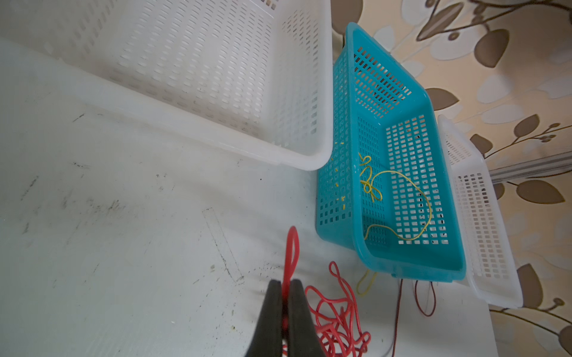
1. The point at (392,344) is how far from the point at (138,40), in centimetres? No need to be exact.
around 55 cm
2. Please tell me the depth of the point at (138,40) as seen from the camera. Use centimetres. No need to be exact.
around 23 cm
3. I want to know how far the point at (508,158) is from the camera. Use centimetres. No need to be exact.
around 64 cm
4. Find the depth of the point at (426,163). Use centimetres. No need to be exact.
around 39 cm
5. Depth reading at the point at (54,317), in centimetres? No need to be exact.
around 15 cm
